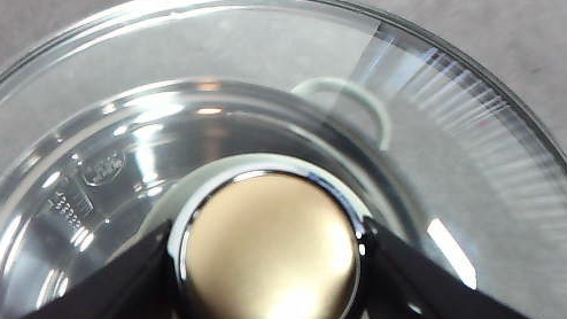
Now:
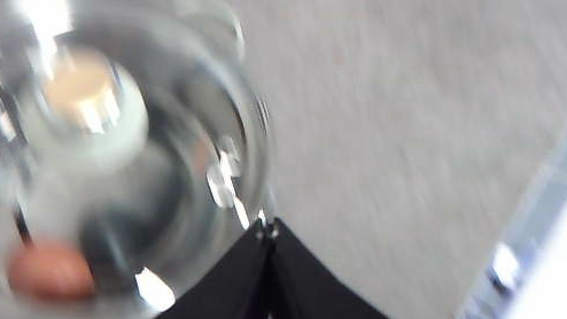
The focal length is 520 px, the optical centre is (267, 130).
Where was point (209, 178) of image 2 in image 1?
hidden
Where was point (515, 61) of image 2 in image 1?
out of view
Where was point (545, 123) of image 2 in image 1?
out of view
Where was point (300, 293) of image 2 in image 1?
on the gripper
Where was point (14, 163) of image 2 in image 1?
hidden
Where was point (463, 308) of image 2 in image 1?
out of view
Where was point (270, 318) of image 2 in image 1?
on the gripper
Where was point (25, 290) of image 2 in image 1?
out of view
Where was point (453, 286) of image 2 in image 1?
out of view
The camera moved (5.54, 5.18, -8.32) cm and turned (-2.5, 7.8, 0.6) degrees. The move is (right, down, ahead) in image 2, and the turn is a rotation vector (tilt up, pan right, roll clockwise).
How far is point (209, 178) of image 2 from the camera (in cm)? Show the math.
In image 1: hidden, so can't triangulate
Estimated depth: about 44.6 cm
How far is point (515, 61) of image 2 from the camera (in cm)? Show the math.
In image 1: out of view, so can't triangulate
Estimated depth: about 63.4 cm
